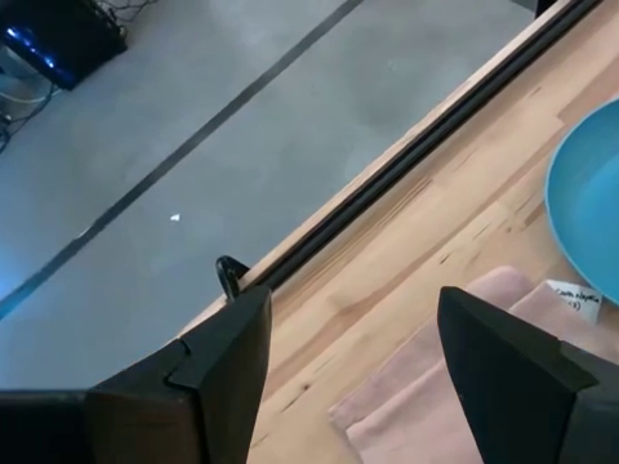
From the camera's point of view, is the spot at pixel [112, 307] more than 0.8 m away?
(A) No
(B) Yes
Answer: (B)
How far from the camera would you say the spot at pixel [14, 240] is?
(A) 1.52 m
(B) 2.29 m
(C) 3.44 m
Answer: (B)
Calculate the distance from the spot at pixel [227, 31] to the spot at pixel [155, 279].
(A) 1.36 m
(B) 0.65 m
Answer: (A)
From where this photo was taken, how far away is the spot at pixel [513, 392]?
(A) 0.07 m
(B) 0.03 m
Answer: (A)
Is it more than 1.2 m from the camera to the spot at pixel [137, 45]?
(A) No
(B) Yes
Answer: (B)
